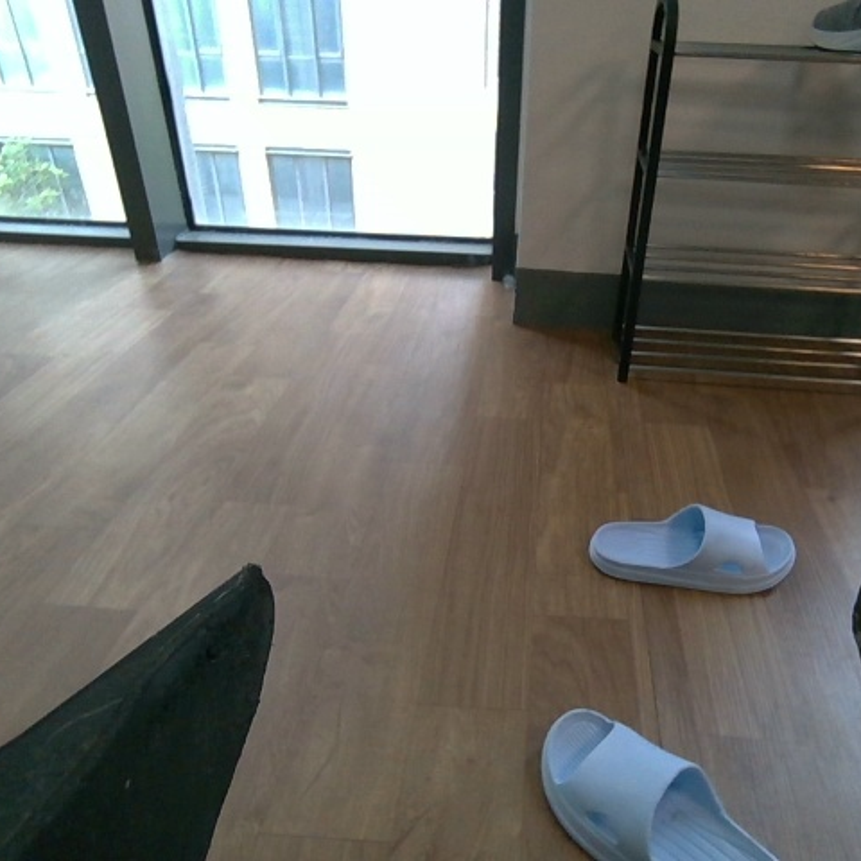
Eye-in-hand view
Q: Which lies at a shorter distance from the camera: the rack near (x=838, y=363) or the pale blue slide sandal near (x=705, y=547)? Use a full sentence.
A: In the comparison between the rack near (x=838, y=363) and the pale blue slide sandal near (x=705, y=547), the closer to the camera is the pale blue slide sandal.
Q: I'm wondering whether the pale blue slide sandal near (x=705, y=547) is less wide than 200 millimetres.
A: Yep
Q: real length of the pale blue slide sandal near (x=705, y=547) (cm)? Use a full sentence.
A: Physically, the pale blue slide sandal near (x=705, y=547) is about 22.2 centimetres in length.
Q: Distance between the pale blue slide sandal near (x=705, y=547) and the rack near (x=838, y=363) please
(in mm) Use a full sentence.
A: The pale blue slide sandal near (x=705, y=547) and the rack near (x=838, y=363) sit about 698 millimetres from each other.
